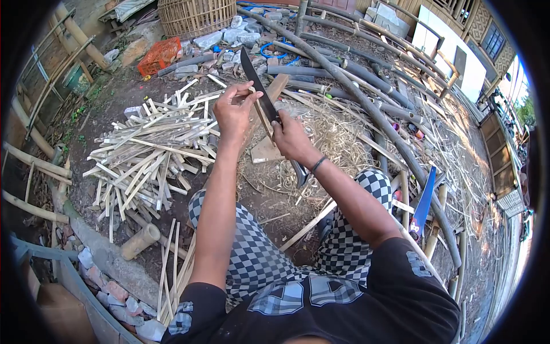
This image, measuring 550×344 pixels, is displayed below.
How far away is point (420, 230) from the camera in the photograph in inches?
27.95

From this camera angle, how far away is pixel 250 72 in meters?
0.402

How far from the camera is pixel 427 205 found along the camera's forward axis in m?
0.693

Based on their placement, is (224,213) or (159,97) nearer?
(224,213)

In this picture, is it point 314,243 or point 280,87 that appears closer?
point 314,243

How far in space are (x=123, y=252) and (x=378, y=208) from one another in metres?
0.975

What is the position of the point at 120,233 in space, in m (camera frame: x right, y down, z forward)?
(-0.801, 0.340, 0.619)

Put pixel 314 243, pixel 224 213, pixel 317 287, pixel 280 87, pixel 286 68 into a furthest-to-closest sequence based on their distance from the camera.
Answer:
pixel 286 68, pixel 280 87, pixel 314 243, pixel 224 213, pixel 317 287

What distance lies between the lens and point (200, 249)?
0.304m

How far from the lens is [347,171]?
772 millimetres

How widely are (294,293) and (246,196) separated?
54.4 cm

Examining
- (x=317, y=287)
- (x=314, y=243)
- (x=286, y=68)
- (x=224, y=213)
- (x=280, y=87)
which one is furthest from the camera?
(x=286, y=68)

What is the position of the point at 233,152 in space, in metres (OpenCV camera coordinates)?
(-0.079, -0.034, 0.351)

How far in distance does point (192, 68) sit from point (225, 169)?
1.151m

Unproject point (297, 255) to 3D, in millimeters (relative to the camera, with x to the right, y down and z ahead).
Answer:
(108, 372, 696)

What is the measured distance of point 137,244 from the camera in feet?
1.743

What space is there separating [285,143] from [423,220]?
0.973 metres

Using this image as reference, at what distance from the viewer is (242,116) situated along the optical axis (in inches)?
13.76

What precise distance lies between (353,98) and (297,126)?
0.799 metres

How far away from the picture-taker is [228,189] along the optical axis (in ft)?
1.125

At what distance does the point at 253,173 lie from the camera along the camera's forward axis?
801mm

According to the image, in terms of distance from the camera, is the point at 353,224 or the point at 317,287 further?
the point at 353,224

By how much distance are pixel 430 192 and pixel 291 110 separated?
95.6 centimetres
